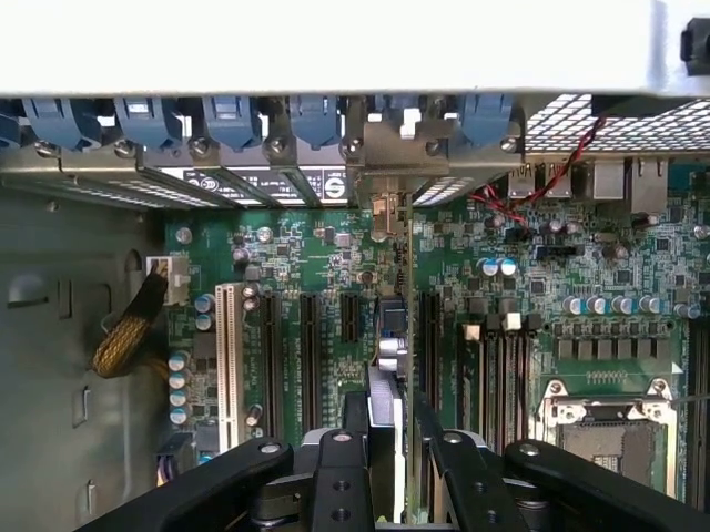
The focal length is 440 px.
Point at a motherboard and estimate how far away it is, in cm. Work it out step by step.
Position in the image: (553, 320)
Opposite edges: (170, 333), (691, 333)
Size in the image = 691 - 170 = 521 px
Physical size ≈ 27.4 cm
Depth = focal length × physical size / size in the image = 440 × 27.4 / 521 = 23.1 cm
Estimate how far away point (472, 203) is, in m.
0.22
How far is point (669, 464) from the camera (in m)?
0.23
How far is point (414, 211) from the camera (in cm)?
22.5
